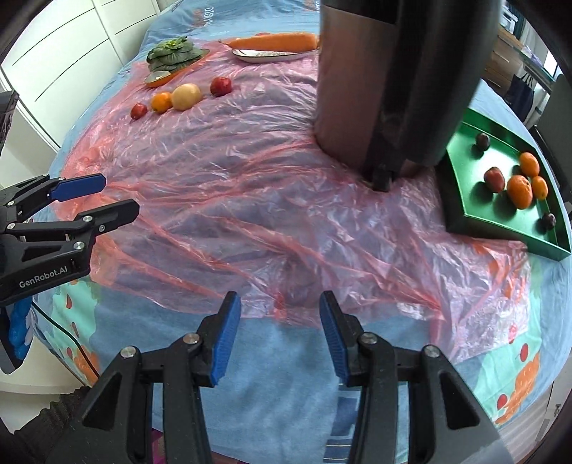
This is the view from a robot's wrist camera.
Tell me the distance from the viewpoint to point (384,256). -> 15.8 cm
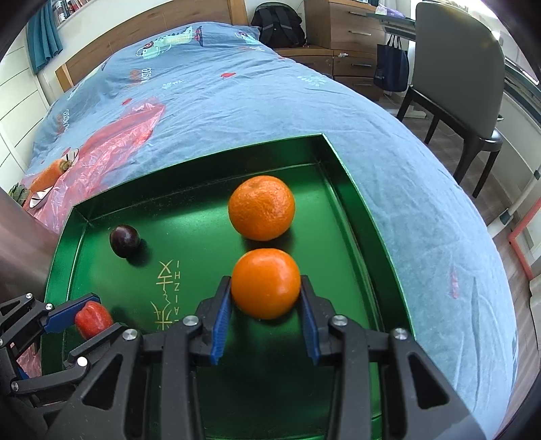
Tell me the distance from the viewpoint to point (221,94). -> 32.9 cm
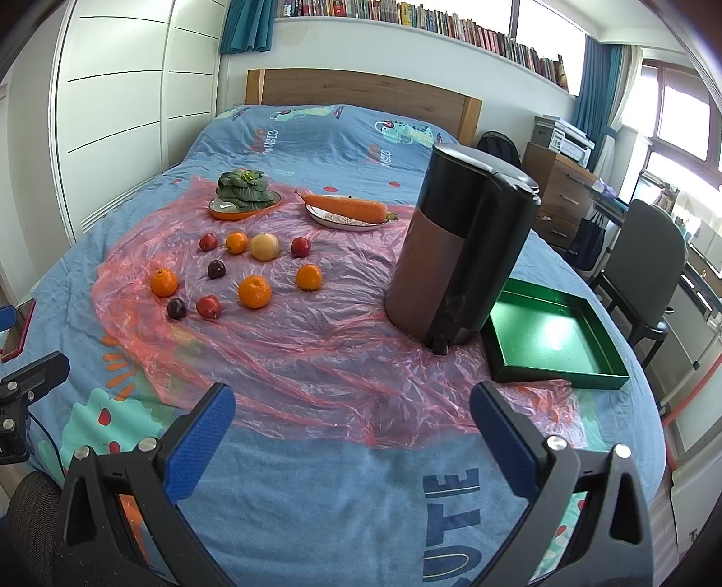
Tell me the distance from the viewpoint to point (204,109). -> 133.7 cm
